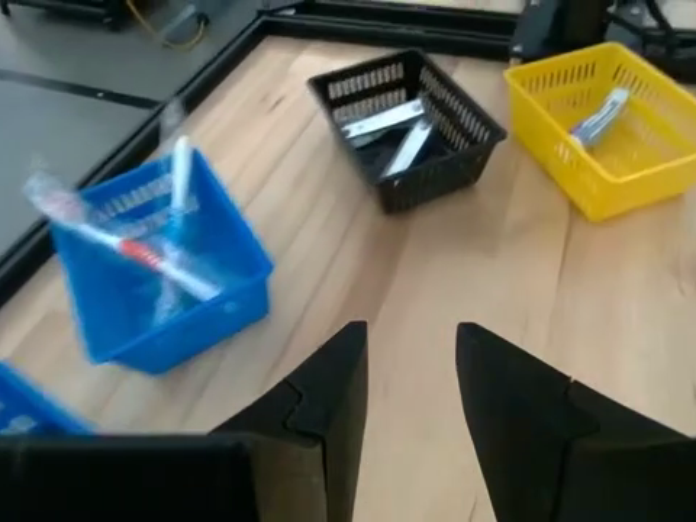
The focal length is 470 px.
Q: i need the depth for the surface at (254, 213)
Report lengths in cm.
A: approximately 40 centimetres
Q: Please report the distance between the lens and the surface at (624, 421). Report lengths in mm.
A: approximately 59 millimetres
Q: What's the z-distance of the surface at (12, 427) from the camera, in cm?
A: approximately 29 centimetres
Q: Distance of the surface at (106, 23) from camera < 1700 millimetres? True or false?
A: false
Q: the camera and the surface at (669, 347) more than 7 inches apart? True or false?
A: true
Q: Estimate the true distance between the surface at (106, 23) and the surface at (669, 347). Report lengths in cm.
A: approximately 322 centimetres
